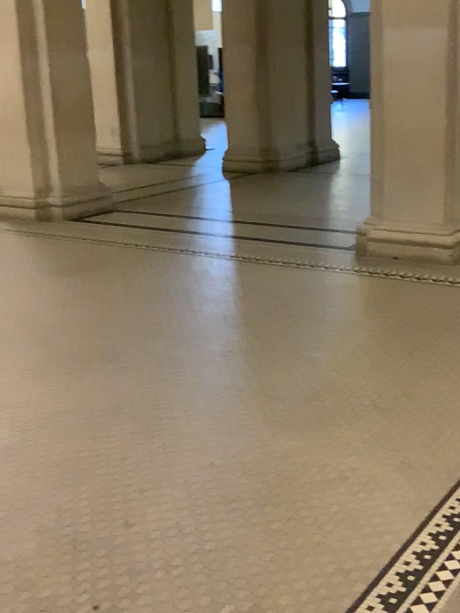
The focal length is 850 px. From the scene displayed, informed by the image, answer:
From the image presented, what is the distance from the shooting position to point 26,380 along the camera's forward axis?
4.28 meters

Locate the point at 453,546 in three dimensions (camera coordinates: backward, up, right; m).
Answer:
(-2.70, -0.75, 0.70)

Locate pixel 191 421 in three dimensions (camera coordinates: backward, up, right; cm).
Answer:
(-373, -49, -16)

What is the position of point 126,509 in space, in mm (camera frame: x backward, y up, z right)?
(-3031, -696, -350)

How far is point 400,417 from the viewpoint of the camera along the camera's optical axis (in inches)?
144

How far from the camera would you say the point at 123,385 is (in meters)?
4.17

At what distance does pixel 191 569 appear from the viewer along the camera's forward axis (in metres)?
2.66

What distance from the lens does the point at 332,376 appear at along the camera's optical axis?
4135mm

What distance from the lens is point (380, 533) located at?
110 inches

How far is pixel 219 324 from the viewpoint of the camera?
498cm

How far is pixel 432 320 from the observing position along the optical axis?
15.9 ft

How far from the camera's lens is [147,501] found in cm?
308
